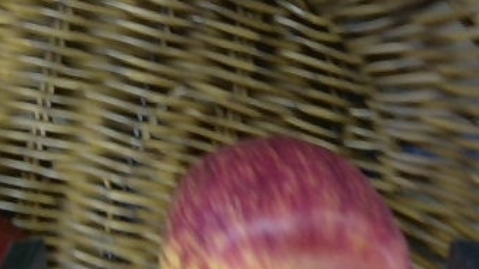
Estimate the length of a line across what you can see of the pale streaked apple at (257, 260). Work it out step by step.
True size ~ 6.5 cm
Edge pixels: (161, 260), (410, 260)
Size in pixels = 410 - 161 = 249 px
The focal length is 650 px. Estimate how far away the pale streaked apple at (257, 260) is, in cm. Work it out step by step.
Distance = focal length * true size / size in pixels = 650 * 6.5 / 249 = 17.0 cm
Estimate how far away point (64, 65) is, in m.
0.215
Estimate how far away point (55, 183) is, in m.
0.222
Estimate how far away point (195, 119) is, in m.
0.220
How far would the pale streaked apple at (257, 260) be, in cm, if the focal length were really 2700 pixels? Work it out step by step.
Distance = focal length * true size / size in pixels = 2700 * 6.5 / 249 = 70.5 cm
